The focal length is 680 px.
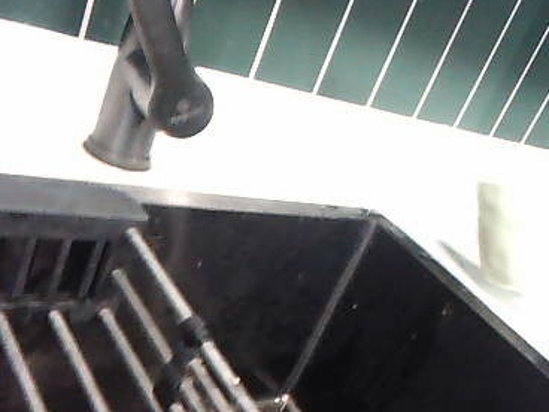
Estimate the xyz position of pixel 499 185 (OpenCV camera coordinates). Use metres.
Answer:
(0.187, -0.017, 0.554)

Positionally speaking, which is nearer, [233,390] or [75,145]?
[233,390]

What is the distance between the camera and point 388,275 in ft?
1.895

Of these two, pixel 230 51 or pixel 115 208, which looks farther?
pixel 230 51

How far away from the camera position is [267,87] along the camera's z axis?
64.7 centimetres

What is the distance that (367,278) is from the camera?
0.594 metres

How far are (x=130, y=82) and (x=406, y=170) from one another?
41.7 centimetres

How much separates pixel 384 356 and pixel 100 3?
355 mm

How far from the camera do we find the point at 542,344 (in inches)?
19.99

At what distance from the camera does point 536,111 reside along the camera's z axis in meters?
0.898

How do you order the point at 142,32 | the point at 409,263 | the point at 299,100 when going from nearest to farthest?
the point at 142,32 → the point at 409,263 → the point at 299,100

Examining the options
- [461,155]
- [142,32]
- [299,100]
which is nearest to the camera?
[142,32]

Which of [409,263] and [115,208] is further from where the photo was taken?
[409,263]

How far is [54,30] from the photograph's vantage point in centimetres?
52.1

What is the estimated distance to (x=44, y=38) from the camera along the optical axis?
516mm

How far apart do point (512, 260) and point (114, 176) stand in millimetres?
331

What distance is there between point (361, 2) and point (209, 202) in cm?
27.7

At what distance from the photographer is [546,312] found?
1.862ft

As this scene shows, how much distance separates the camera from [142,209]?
444 mm

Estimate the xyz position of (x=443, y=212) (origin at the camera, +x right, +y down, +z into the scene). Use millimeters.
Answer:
(180, 7, 709)

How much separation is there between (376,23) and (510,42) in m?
0.215

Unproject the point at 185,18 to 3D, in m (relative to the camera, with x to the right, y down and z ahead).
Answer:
(-0.058, -0.123, 0.470)

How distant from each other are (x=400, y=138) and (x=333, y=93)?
114mm
